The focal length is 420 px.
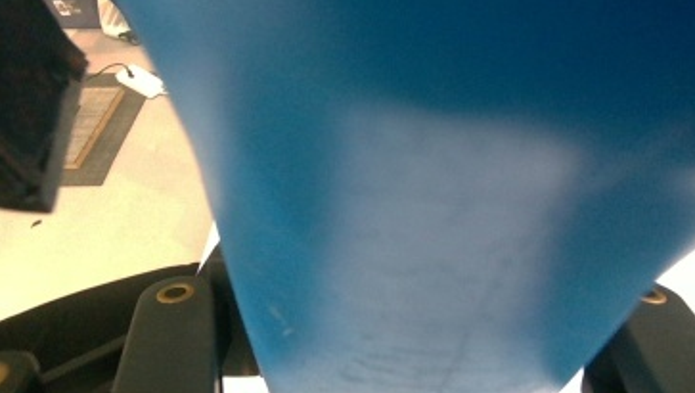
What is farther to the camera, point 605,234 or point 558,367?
point 558,367

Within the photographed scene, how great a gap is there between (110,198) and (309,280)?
56.22 inches

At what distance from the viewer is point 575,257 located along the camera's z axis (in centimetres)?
5.1

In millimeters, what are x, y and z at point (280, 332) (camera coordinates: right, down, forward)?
(-11, 23, 71)

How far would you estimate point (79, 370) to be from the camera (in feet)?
0.22

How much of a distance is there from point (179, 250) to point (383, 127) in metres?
1.20

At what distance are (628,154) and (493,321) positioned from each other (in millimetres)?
29

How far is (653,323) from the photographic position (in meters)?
0.07

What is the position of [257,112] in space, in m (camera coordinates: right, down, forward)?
(-0.010, -0.009, 0.045)

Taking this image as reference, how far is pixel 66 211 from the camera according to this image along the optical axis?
124.9 cm

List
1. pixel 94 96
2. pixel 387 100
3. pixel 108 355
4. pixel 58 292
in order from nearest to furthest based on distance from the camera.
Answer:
pixel 387 100, pixel 108 355, pixel 58 292, pixel 94 96

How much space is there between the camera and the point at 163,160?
1.40 metres

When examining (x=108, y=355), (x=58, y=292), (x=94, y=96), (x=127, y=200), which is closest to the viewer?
(x=108, y=355)

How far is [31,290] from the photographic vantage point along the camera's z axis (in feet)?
3.51

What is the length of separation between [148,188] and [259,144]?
140.9 cm

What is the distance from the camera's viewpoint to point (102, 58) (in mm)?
1913

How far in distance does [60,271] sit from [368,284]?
1322 millimetres

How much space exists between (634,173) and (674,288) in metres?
0.33

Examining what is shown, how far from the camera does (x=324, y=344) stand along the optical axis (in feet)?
0.22

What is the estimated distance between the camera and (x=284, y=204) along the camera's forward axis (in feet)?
0.17

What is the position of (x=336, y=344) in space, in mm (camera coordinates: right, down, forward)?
(-2, 24, 67)

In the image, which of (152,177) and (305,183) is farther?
(152,177)

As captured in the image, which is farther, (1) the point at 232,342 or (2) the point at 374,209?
(1) the point at 232,342
